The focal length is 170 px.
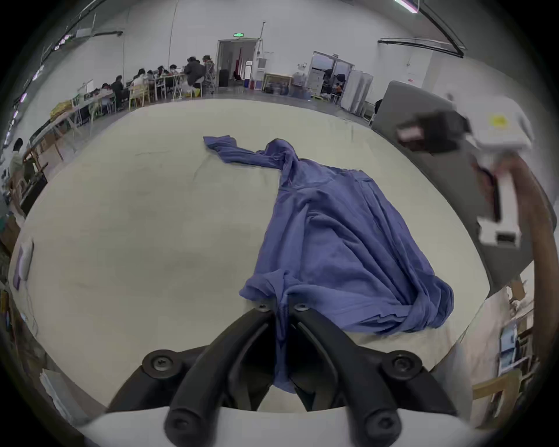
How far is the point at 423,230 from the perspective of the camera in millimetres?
359

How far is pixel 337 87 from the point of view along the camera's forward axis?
5.385m

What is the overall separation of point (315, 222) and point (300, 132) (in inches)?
19.06

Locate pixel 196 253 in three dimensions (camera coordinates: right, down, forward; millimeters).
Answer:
(-117, 41, 213)

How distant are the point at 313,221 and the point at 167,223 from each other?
24.6 centimetres

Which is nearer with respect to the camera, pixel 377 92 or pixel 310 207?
pixel 310 207

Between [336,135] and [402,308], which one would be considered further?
[336,135]

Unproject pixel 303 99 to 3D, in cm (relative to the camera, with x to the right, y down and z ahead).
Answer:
(85.7, -446.1, 478.5)

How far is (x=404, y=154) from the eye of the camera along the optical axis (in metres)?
0.855

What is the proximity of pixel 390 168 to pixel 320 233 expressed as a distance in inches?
22.26

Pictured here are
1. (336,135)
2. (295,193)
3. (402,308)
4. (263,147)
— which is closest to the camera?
(402,308)

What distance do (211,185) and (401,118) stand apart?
1.297 m

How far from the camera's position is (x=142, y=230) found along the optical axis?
0.213 metres

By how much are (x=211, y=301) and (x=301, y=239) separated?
15.5 cm

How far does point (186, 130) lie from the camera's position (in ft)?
1.575

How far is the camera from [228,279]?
200 millimetres

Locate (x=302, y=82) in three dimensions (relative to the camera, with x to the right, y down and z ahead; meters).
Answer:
(0.821, -5.087, 4.491)

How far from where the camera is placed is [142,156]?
34.5cm

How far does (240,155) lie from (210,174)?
9.3 cm

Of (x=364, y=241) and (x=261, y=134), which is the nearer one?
(x=364, y=241)

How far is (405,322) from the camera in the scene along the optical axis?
6.87 inches

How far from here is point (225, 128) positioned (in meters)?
0.517

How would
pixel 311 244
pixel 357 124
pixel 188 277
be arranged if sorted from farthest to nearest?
pixel 357 124 → pixel 311 244 → pixel 188 277
